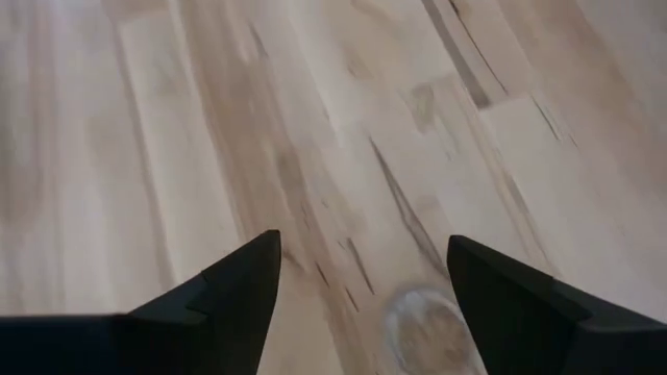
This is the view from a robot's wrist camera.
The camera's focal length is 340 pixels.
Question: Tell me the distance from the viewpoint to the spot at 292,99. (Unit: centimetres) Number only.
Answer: 23.5

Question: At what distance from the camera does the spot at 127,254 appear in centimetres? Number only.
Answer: 22.9

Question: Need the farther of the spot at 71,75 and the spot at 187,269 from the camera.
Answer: spot at 71,75

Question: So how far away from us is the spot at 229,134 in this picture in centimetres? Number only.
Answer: 23.6

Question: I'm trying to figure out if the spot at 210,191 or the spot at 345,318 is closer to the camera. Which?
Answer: spot at 345,318

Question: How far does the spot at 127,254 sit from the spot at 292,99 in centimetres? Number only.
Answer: 15.5

